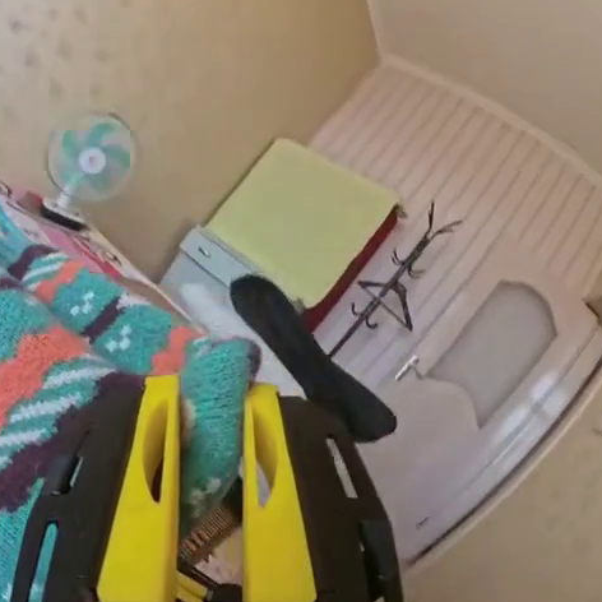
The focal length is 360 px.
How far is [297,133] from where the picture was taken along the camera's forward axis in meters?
3.13

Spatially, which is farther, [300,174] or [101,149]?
[300,174]

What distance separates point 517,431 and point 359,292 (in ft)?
5.69

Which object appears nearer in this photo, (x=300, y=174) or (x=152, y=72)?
(x=152, y=72)

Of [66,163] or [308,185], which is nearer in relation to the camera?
[66,163]

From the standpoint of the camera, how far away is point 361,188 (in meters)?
2.72

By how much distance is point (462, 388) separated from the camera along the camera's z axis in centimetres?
274.9

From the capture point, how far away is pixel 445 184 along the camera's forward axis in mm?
3027

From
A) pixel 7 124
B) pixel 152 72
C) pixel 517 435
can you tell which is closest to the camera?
pixel 7 124

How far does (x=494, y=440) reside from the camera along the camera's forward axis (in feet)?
8.66

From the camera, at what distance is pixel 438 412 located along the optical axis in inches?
107.65

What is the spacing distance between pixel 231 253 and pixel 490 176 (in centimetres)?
231.4

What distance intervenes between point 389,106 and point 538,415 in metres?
2.94

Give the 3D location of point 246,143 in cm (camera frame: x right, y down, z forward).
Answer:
(-37.0, -124.7, 273.9)

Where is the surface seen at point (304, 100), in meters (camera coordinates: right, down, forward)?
(0.100, -1.716, 2.927)

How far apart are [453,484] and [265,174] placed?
9.519 ft

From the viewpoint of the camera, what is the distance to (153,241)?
2521 mm

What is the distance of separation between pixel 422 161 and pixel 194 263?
7.059 feet

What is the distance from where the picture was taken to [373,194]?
8.846ft

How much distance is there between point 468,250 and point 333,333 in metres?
1.32

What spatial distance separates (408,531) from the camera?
2.59 metres

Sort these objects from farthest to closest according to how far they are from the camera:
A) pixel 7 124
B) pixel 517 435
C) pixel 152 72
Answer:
pixel 517 435 → pixel 152 72 → pixel 7 124

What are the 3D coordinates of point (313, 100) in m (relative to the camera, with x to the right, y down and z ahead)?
(0.178, -1.766, 3.016)
